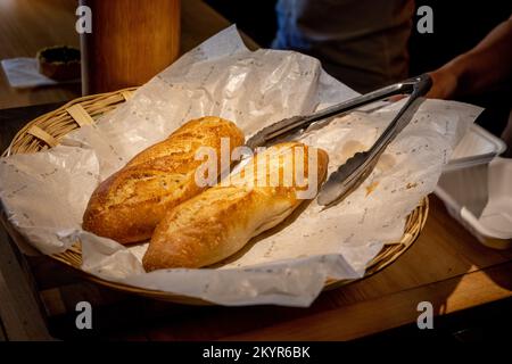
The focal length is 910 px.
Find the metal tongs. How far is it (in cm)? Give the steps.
Pixel: (357, 160)
Opposite edges: (250, 147), (430, 85)
Span in pixels = sqrt((430 - 250)**2 + (147 - 85)**2) = 190 px
Actual span ~ 20.1 cm
Depth = focal length * actual span / span in pixels = 910 * 20.1 / 190 = 96.3 cm
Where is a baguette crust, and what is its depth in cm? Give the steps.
Pixel: (231, 213)
Opposite edges: (145, 267), (324, 154)
Span in pixels = sqrt((324 - 145)**2 + (267 - 154)**2) = 212 px
Actual span ~ 20.4 cm
Depth = focal length * actual span / span in pixels = 910 * 20.4 / 212 = 87.6 cm
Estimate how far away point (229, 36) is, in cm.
111.9
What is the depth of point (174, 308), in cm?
81.8
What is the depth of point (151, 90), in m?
1.06
